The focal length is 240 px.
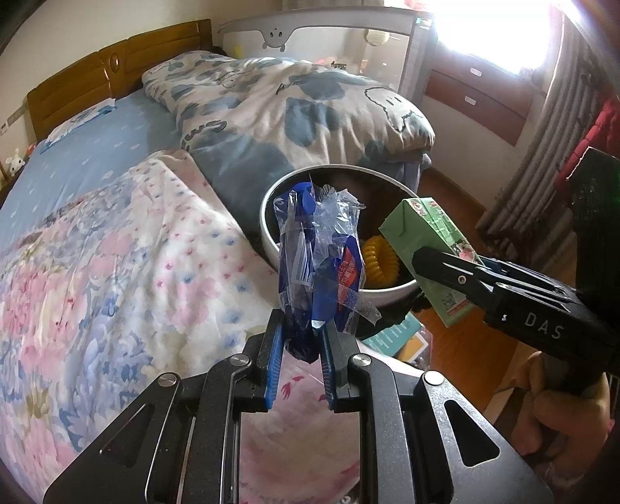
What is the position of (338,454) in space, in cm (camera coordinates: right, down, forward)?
(2.8, 14.0, 12.3)

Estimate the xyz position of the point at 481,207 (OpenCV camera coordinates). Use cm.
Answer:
(121.4, -31.1, 123.3)

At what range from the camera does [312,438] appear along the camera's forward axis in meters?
0.131

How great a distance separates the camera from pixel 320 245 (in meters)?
0.118

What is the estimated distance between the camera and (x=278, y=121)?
37.9 centimetres

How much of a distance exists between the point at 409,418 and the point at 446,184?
5.819 ft

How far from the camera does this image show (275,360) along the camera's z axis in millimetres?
82

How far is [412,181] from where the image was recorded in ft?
2.142

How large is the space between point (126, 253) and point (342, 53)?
1.063m

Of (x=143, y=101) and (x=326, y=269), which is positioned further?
(x=143, y=101)

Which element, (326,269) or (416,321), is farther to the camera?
(416,321)

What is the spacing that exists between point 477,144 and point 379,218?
1330 mm

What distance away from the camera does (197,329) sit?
0.588 ft

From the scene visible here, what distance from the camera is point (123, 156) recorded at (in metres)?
0.563

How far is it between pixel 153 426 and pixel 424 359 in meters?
0.560

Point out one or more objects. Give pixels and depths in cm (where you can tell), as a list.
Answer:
- wide bed (97, 163)
- flowered quilt (97, 271): 20.9 cm

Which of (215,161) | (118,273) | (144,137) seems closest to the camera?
(118,273)

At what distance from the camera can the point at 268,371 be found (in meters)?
0.074
